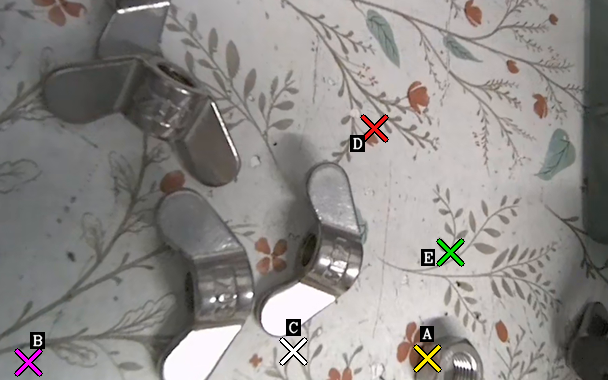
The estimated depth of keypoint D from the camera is 20.4 centimetres.
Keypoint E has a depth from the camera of 21.5 centimetres.
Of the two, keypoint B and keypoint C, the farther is keypoint C.
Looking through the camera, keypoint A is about 19.9 centimetres away.
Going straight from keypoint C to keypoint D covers 8.2 centimetres.
